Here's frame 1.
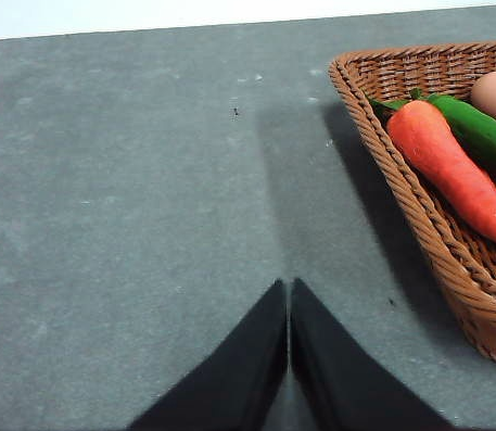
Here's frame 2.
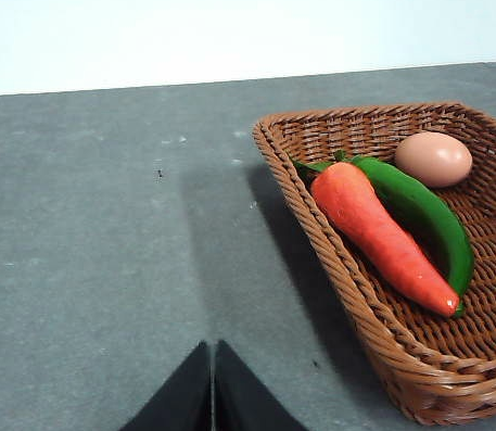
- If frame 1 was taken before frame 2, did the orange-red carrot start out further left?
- No
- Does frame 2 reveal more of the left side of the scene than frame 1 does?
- No
